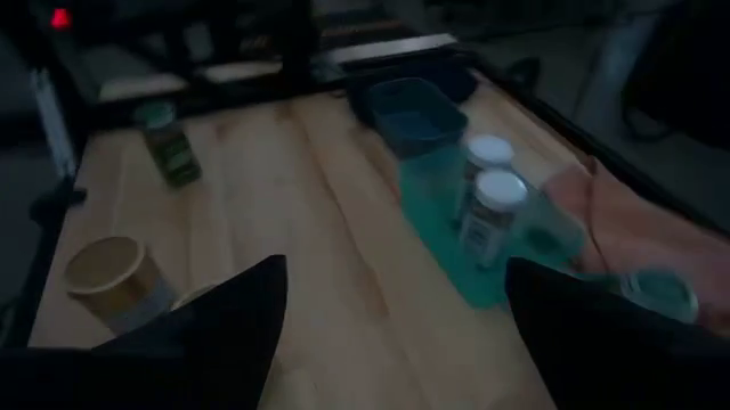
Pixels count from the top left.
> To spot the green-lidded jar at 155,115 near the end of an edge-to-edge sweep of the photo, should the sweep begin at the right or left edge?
right
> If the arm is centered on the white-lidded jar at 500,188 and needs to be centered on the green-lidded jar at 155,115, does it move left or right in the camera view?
left
